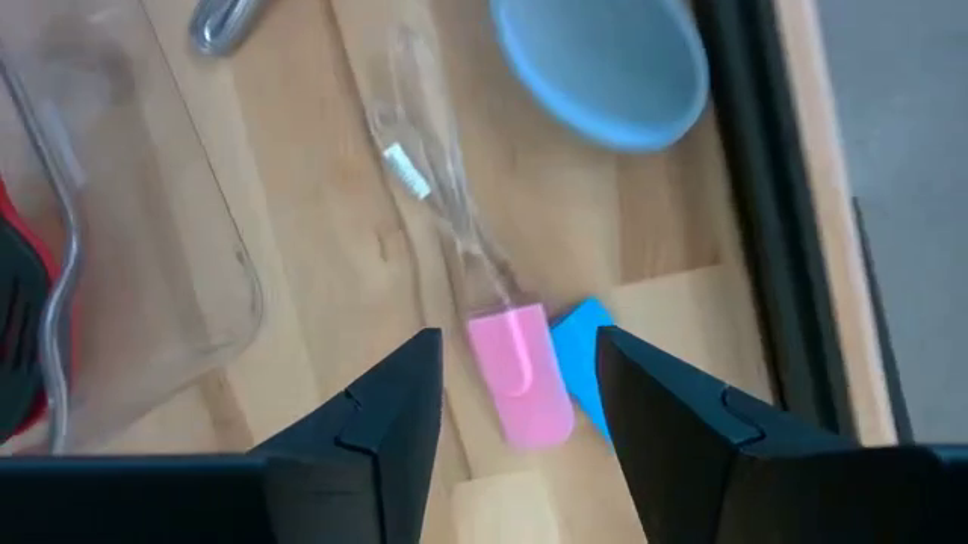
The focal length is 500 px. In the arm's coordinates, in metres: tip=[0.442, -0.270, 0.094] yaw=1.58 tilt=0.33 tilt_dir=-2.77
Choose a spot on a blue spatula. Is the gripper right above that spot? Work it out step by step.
Blue spatula: pixel (583, 340)
Going straight down, the gripper lands at: (535, 306)
Offset right in the picture ≈ 0.019 m
Offset up in the picture ≈ -0.014 m
Picture right, in the arm's axes = (cos(yaw), sin(yaw)) = (cos(1.58), sin(1.58)) = (-0.009, 1.000)
Picture up, in the arm's axes = (-sin(yaw), cos(yaw)) = (-1.000, -0.009)
Move = offset right · picture right + offset up · picture up = 0.019 · (-0.009, 1.000) + (-0.014) · (-1.000, -0.009) = (0.014, 0.019) m
Target = tip + move = (0.442, -0.270) + (0.014, 0.019) = (0.456, -0.251) m
Distance to move = √(0.014² + 0.019²) = 0.024 m
Lined up (within 0.02 m)? 0.024 ≥ 0.02, so no
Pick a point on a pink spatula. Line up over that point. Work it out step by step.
Pink spatula: pixel (518, 380)
Going straight down, the gripper lands at: (535, 306)
Offset right in the picture ≈ -0.007 m
Offset up in the picture ≈ -0.030 m
Picture right, in the arm's axes = (cos(yaw), sin(yaw)) = (cos(1.58), sin(1.58)) = (-0.009, 1.000)
Picture up, in the arm's axes = (-sin(yaw), cos(yaw)) = (-1.000, -0.009)
Move = offset right · picture right + offset up · picture up = -0.007 · (-0.009, 1.000) + (-0.030) · (-1.000, -0.009) = (0.030, -0.007) m
Target = tip + move = (0.442, -0.270) + (0.030, -0.007) = (0.472, -0.277) m
Distance to move = √(0.030² + (-0.007)²) = 0.031 m
Lined up before the move (within 0.02 m)? 0.031 ≥ 0.02, so no
